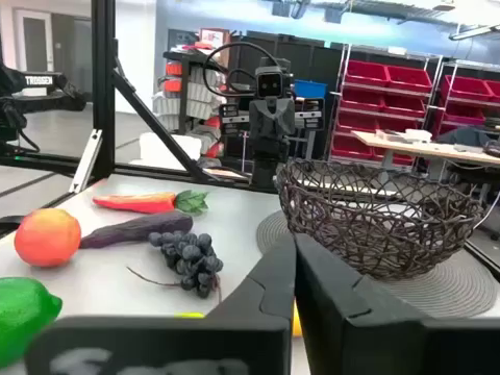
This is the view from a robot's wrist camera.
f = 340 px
<question>Cutting a strip off one side of this photo to lose the fruit at x=47, y=238 but keep the slim dark purple eggplant, which side should I cut, right or left?</question>
<answer>left</answer>
<question>Consider two statements: the fruit at x=47, y=238 is to the right of the slim dark purple eggplant, and the fruit at x=47, y=238 is to the left of the slim dark purple eggplant. Which statement holds, the second claim or the first claim?</question>
<answer>the second claim</answer>
